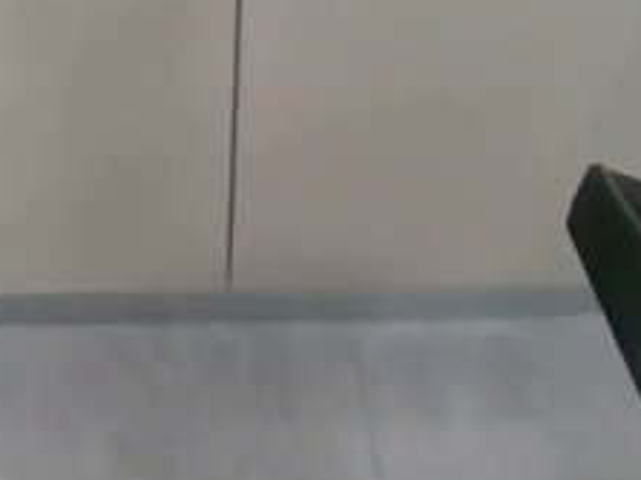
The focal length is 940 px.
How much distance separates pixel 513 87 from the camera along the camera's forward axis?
2.063 ft

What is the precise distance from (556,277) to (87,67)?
0.419m

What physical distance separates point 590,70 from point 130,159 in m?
0.300

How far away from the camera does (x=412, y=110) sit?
2.070ft

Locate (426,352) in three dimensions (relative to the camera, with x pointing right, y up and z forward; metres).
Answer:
(0.090, -0.100, 0.869)

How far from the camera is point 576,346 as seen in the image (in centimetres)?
89.3

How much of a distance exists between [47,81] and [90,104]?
0.032 meters

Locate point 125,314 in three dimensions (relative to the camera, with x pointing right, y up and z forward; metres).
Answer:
(-0.180, -0.068, 0.841)

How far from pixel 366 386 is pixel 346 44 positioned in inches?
13.95

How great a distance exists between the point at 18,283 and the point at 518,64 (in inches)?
15.56

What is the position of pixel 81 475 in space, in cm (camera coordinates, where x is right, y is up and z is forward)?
(-19.4, -19.2, 74.1)

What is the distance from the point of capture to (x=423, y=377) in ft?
2.789

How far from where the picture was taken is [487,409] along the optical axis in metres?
0.836

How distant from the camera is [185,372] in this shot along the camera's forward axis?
821mm

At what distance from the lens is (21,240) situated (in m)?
0.673

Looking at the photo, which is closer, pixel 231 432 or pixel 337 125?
pixel 337 125

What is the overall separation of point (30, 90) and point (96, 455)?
32.9 cm

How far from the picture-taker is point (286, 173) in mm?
659

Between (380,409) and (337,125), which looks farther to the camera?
(380,409)

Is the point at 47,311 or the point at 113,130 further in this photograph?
the point at 47,311

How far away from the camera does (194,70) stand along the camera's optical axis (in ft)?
1.898
